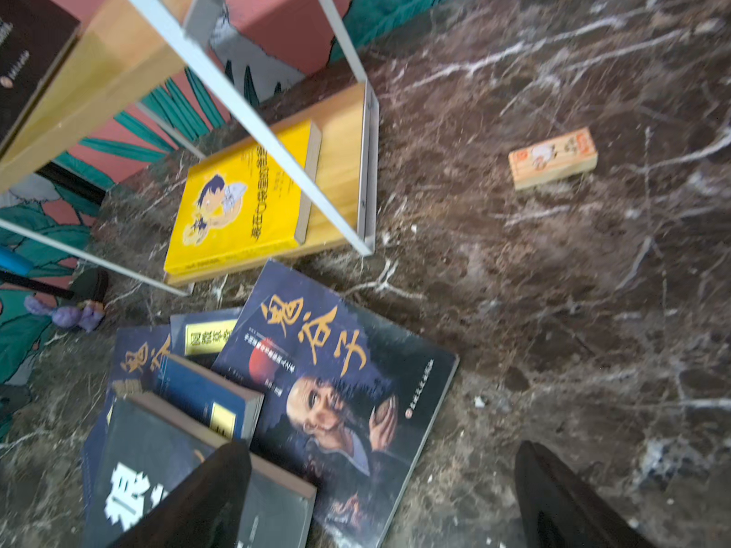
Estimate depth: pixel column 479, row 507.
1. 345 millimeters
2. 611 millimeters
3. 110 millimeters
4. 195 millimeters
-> 4. 195 millimeters
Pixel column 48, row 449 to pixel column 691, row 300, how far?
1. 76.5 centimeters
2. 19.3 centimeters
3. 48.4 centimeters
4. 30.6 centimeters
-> 1. 76.5 centimeters
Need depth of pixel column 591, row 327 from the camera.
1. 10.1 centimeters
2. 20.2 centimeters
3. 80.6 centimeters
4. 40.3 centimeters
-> 2. 20.2 centimeters
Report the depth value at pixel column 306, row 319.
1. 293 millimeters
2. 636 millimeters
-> 1. 293 millimeters
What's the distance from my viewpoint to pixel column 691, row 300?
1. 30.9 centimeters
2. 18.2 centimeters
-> 2. 18.2 centimeters
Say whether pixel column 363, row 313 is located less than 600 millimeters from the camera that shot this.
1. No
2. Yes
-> 2. Yes
